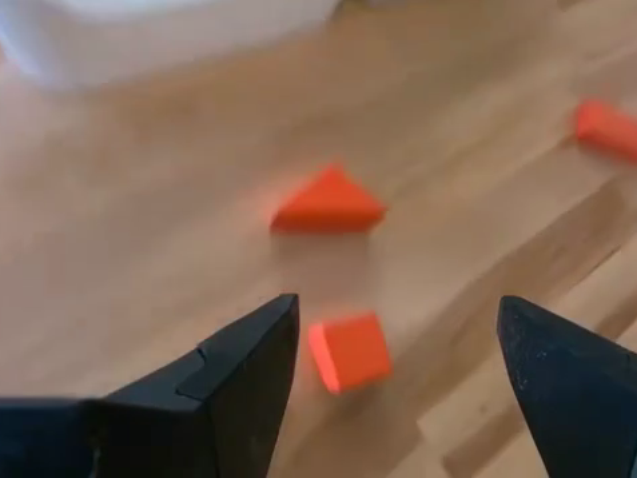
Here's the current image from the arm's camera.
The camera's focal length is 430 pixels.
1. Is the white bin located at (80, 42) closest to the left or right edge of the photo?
left
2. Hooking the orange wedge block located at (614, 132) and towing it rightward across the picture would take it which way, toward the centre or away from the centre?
away from the centre
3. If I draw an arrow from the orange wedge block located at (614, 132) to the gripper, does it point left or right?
left
